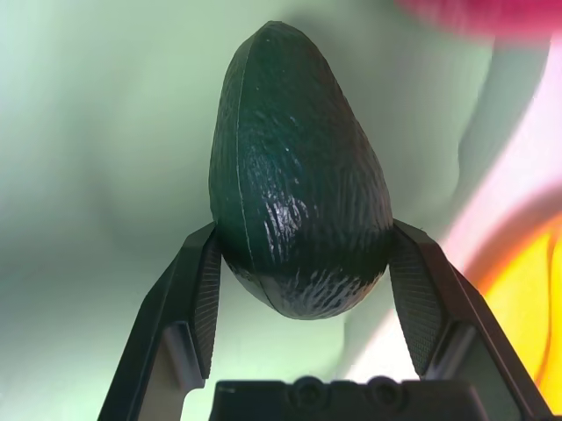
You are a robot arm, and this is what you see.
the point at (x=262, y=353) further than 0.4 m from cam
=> no
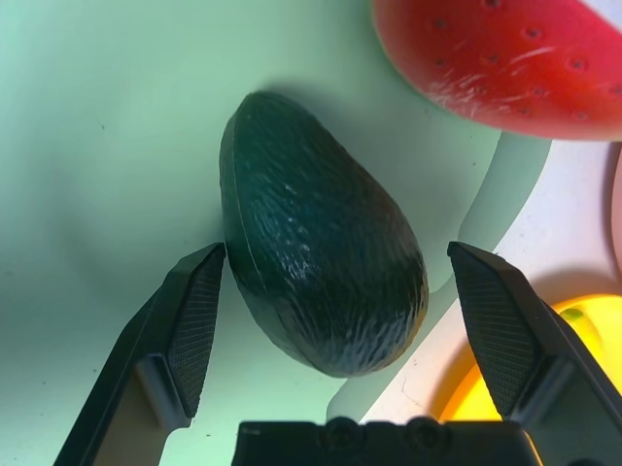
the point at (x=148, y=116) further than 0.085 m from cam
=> yes
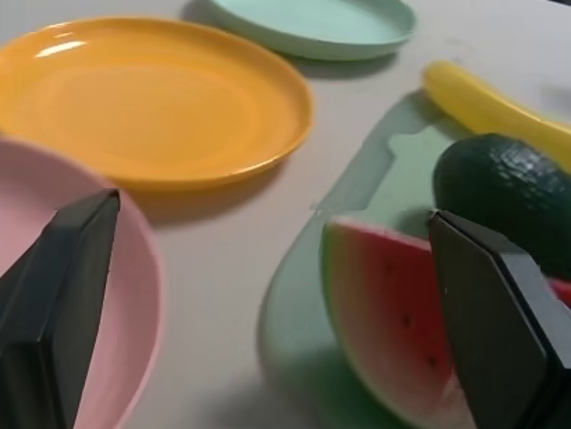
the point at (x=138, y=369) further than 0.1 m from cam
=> yes
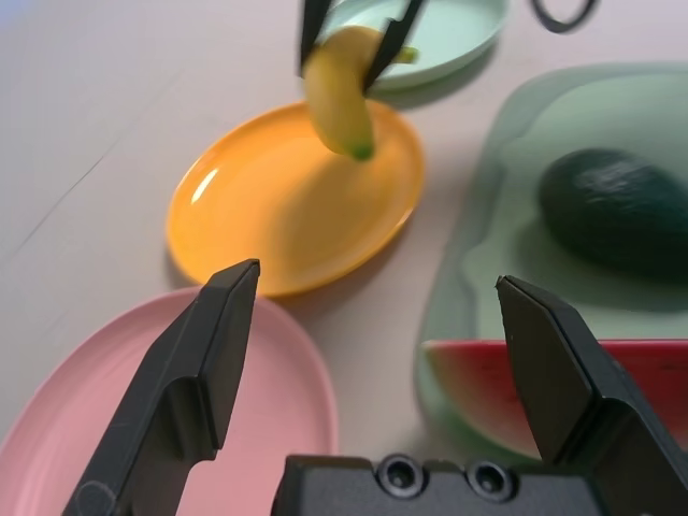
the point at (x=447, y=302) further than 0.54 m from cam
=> no
